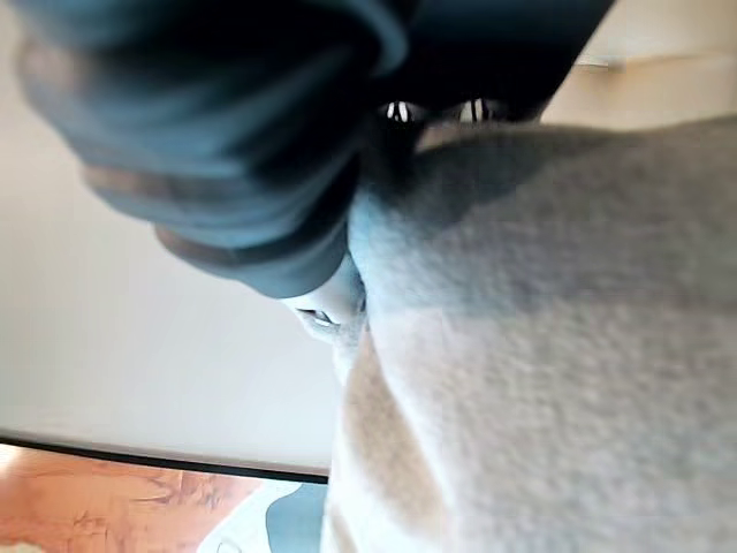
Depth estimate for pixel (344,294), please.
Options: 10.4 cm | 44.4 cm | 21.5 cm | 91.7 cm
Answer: 10.4 cm
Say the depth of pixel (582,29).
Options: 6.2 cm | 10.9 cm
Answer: 6.2 cm
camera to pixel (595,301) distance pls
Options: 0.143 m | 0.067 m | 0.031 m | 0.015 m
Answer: 0.067 m
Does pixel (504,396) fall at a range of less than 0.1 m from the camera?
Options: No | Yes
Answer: Yes
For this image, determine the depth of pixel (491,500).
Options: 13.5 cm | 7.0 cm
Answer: 7.0 cm
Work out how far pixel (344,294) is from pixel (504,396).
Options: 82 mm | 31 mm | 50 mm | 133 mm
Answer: 50 mm
